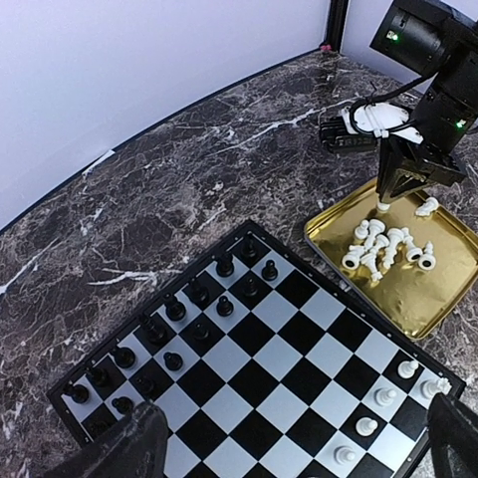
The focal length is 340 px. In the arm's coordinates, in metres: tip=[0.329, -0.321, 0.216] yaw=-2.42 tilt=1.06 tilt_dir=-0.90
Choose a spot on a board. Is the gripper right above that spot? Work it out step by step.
Board: pixel (269, 393)
Where the gripper would land: (277, 444)
Error right in the picture ~ -0.007 m
Error up in the picture ~ 0.043 m
Picture right, in the arm's axes = (cos(yaw), sin(yaw)) = (cos(-2.42), sin(-2.42)) = (-0.751, -0.661)
Picture up, in the arm's axes = (-sin(yaw), cos(yaw)) = (0.661, -0.751)
Move = error right * picture right + error up * picture up = -0.007 * (-0.751, -0.661) + 0.043 * (0.661, -0.751) = (0.034, -0.028) m
Goal = tip + move = (0.329, -0.321) + (0.034, -0.028) = (0.363, -0.349) m
Distance to move = sqrt(0.034**2 + (-0.028)**2) = 0.044 m
Lined up (within 0.02 m)? 0.044 >= 0.02, so no
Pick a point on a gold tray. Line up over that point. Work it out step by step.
Gold tray: pixel (414, 298)
Where the gripper would land: (277, 444)
Error right in the picture ~ 0.144 m
Error up in the picture ~ 0.142 m
Picture right, in the arm's axes = (cos(yaw), sin(yaw)) = (cos(-2.42), sin(-2.42)) = (-0.751, -0.661)
Picture up, in the arm's axes = (-sin(yaw), cos(yaw)) = (0.661, -0.751)
Move = error right * picture right + error up * picture up = 0.144 * (-0.751, -0.661) + 0.142 * (0.661, -0.751) = (-0.014, -0.202) m
Goal = tip + move = (0.329, -0.321) + (-0.014, -0.202) = (0.315, -0.523) m
Distance to move = sqrt((-0.014)**2 + (-0.202)**2) = 0.202 m
Lined up before the move (within 0.02 m)? 0.202 >= 0.02, so no
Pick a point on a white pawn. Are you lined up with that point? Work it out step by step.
White pawn: pixel (408, 368)
Where the gripper would land: (277, 444)
Error right in the picture ~ 0.113 m
Error up in the picture ~ 0.060 m
Picture right, in the arm's axes = (cos(yaw), sin(yaw)) = (cos(-2.42), sin(-2.42)) = (-0.751, -0.661)
Picture up, in the arm's axes = (-sin(yaw), cos(yaw)) = (0.661, -0.751)
Move = error right * picture right + error up * picture up = 0.113 * (-0.751, -0.661) + 0.060 * (0.661, -0.751) = (-0.045, -0.120) m
Goal = tip + move = (0.329, -0.321) + (-0.045, -0.120) = (0.284, -0.441) m
Distance to move = sqrt((-0.045)**2 + (-0.120)**2) = 0.128 m
Lined up (within 0.02 m)? 0.128 >= 0.02, so no
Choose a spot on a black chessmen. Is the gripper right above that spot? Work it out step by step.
Black chessmen: pixel (175, 309)
Where the gripper would land: (277, 444)
Error right in the picture ~ -0.094 m
Error up in the picture ~ 0.114 m
Picture right, in the arm's axes = (cos(yaw), sin(yaw)) = (cos(-2.42), sin(-2.42)) = (-0.751, -0.661)
Picture up, in the arm's axes = (-sin(yaw), cos(yaw)) = (0.661, -0.751)
Move = error right * picture right + error up * picture up = -0.094 * (-0.751, -0.661) + 0.114 * (0.661, -0.751) = (0.146, -0.023) m
Goal = tip + move = (0.329, -0.321) + (0.146, -0.023) = (0.475, -0.344) m
Distance to move = sqrt(0.146**2 + (-0.023)**2) = 0.148 m
Lined up (within 0.02 m)? 0.148 >= 0.02, so no
